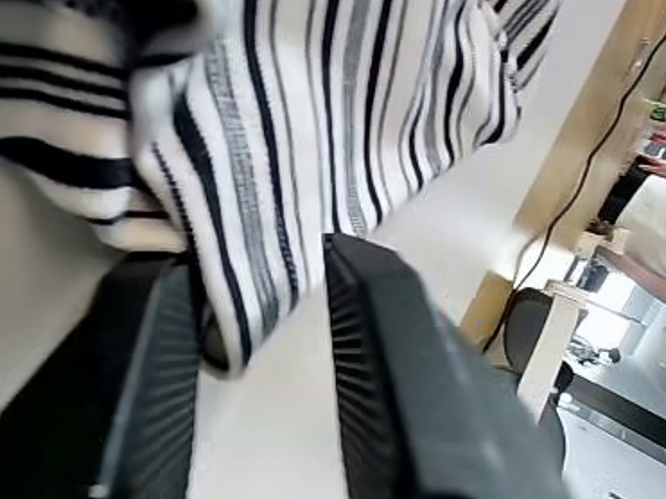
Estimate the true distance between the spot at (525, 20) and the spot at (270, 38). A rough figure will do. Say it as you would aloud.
One hundred eight millimetres

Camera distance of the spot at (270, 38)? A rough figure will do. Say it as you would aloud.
Eighty-eight millimetres

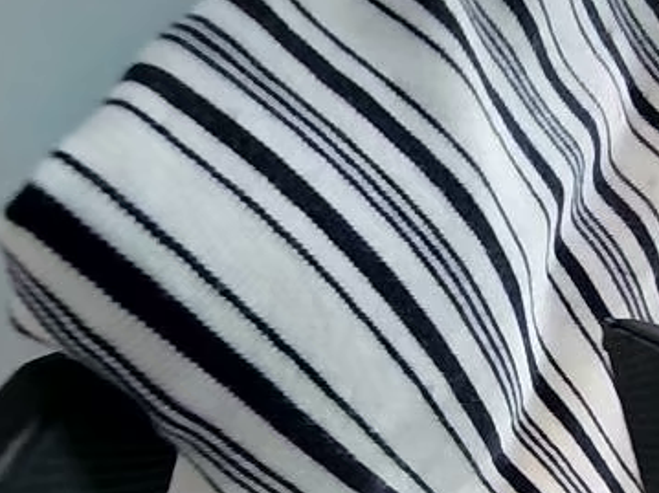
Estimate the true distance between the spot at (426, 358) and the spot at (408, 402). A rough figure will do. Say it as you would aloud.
Eight millimetres

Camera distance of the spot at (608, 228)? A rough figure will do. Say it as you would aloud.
One hundred twenty-three millimetres

